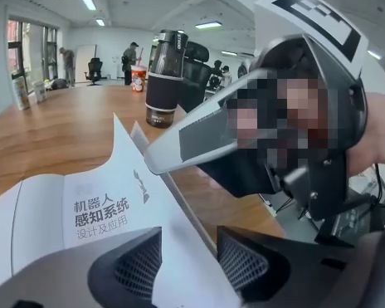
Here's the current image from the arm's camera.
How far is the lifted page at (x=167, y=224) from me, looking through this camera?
approximately 150 mm

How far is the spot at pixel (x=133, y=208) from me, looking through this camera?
approximately 153 mm

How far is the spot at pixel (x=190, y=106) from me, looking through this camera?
approximately 1521 mm

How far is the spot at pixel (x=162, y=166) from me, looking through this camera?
approximately 103 mm

